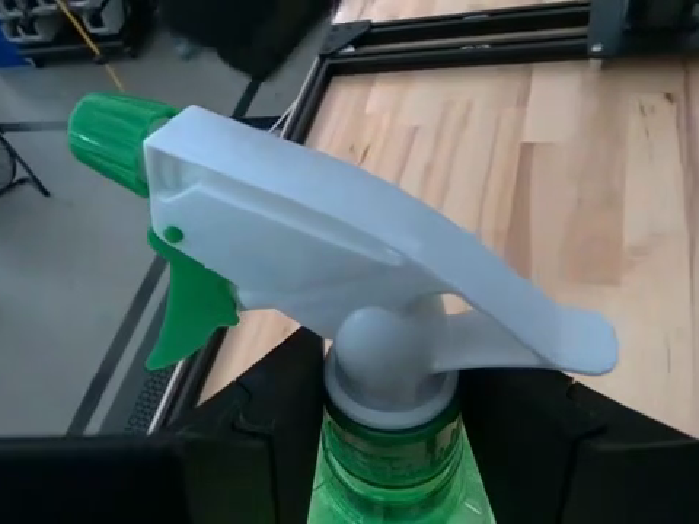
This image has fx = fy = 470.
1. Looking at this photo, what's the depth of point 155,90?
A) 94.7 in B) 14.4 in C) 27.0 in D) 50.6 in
A) 94.7 in
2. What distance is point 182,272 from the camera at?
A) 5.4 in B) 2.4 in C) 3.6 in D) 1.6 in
C) 3.6 in
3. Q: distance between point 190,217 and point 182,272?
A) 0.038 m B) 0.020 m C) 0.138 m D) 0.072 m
B) 0.020 m
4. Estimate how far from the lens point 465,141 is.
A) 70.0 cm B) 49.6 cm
B) 49.6 cm
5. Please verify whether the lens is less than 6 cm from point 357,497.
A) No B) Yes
A) No
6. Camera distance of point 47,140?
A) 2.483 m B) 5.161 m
A) 2.483 m
